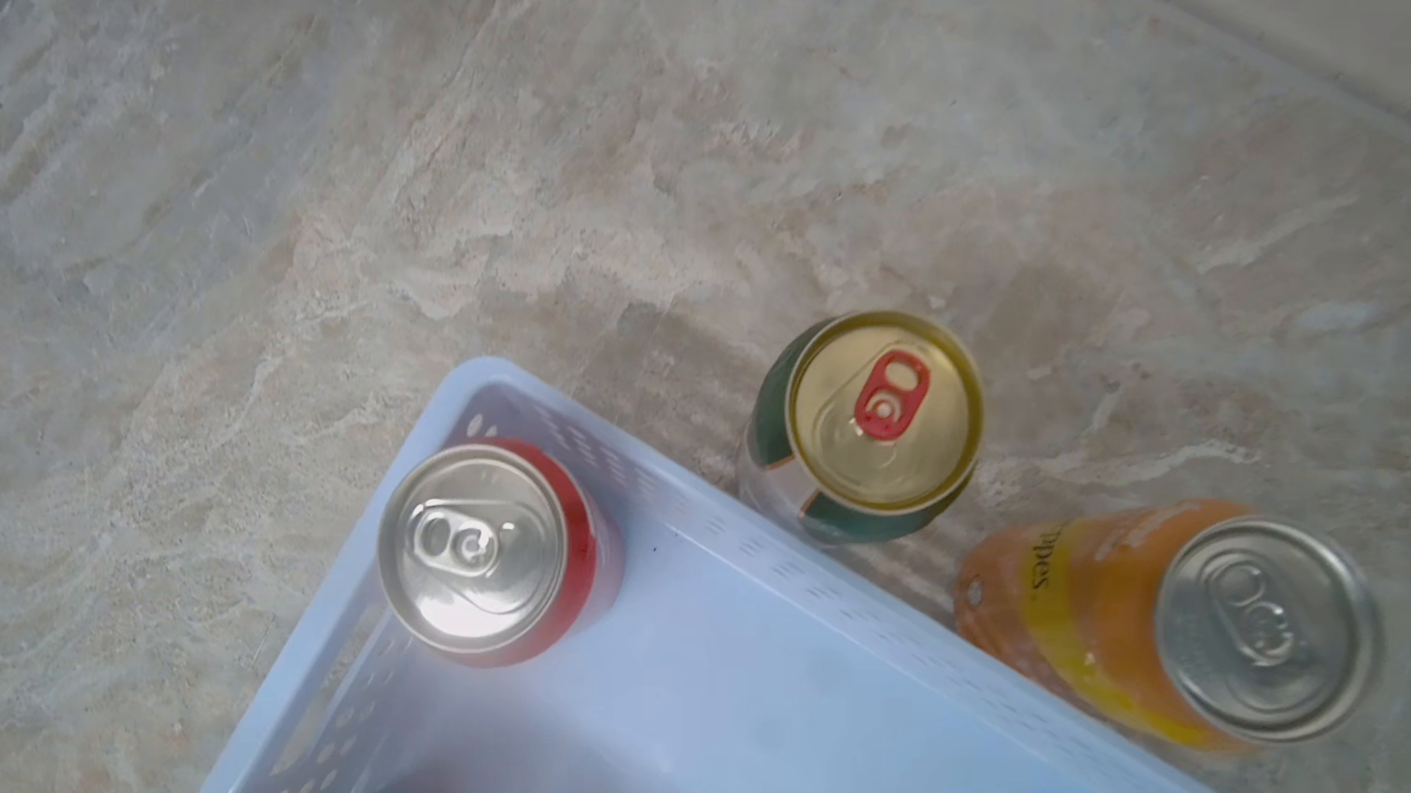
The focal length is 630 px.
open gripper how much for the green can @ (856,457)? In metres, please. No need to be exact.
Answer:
0.06 metres
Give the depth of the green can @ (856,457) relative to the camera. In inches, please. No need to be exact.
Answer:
7 inches
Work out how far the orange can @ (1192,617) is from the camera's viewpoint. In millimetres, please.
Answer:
164 millimetres
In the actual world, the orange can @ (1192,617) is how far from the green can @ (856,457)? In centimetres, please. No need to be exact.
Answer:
9 centimetres
